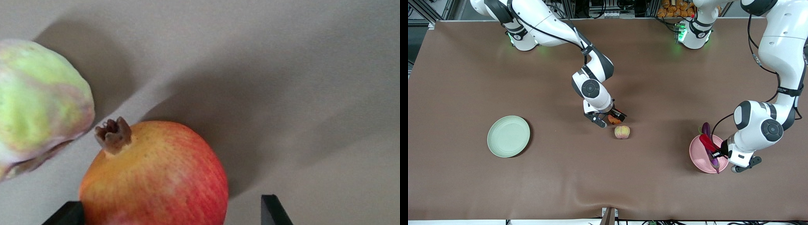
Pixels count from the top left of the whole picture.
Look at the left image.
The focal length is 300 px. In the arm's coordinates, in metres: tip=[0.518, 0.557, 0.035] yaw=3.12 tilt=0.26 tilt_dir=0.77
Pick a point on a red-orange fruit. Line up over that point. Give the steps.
Red-orange fruit: at (153, 197)
Spot straight below the gripper: (173, 201)
Gap right in the picture ≈ -0.001 m
Gap up in the picture ≈ 0.024 m
Picture right, in the arm's axes = (cos(yaw), sin(yaw)) = (cos(3.12), sin(3.12)) = (-1.000, 0.022)
Picture up, in the arm's axes = (-sin(yaw), cos(yaw)) = (-0.022, -1.000)
Move = gap right × picture right + gap up × picture up = -0.001 × (-1.000, 0.022) + 0.024 × (-0.022, -1.000) = (0.000, -0.024) m
New position = tip + move = (0.518, 0.557) + (0.000, -0.024) = (0.518, 0.533) m
Distance to move = √(0.000² + (-0.024)²) = 0.024 m
Lined up before the move (within 0.02 m)? 0.024 ≥ 0.02, so no
